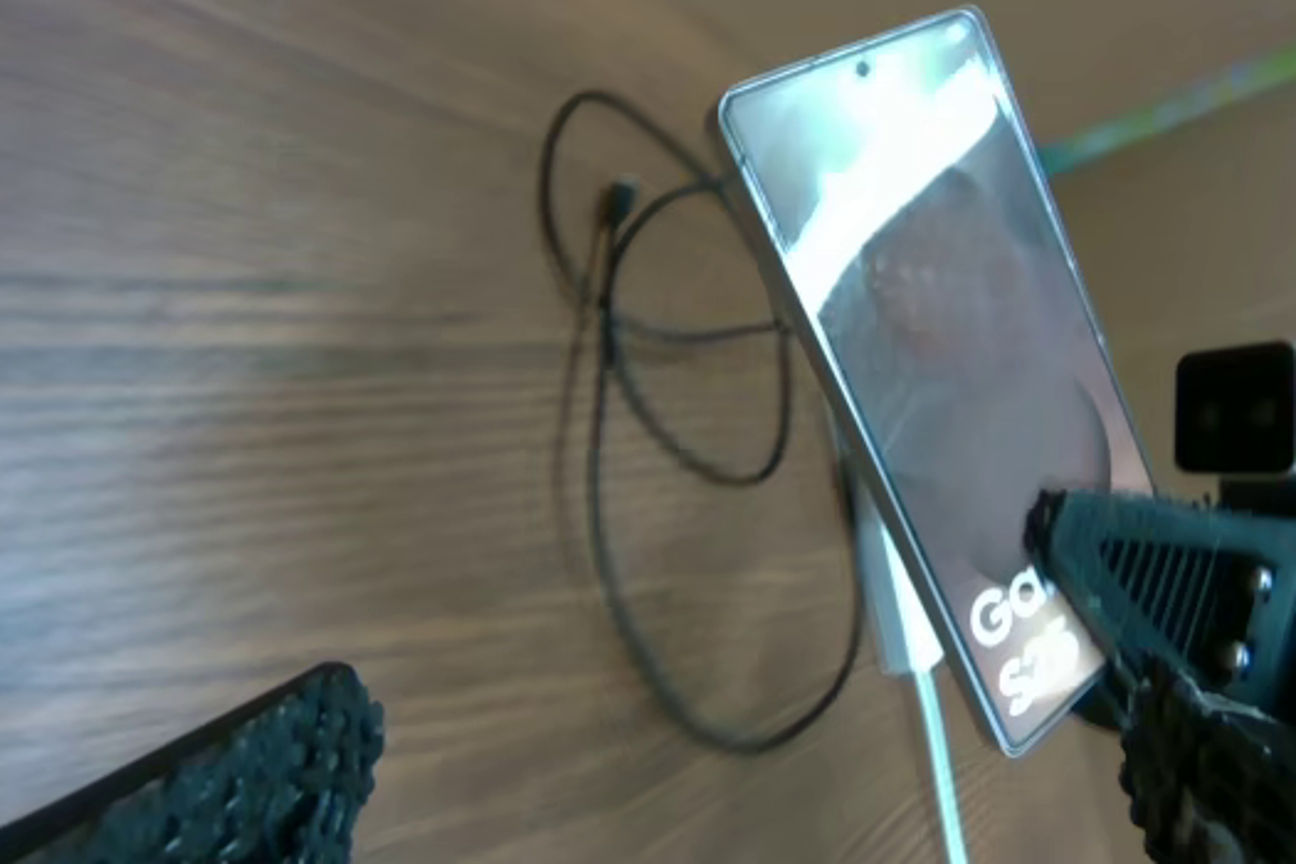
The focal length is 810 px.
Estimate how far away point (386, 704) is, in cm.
26.8
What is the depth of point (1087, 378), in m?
0.21
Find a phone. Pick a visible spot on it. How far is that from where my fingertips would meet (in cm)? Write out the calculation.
Where the fingertips would meet: at (751, 704), depth ≈ 9.5 cm
Phone: at (919, 275), depth ≈ 18.4 cm
Ahead = object depth - fingertip depth = 18.4 - 9.5 = 8.9 cm
Right of the fingertips ≈ 3.8 cm
Down from the fingertips ≈ -6.7 cm
Straight-line distance = √(ahead² + right² + down²) = √(8.9² + 3.8² + (-6.7)²) = 11.8 cm
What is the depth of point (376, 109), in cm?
32.6
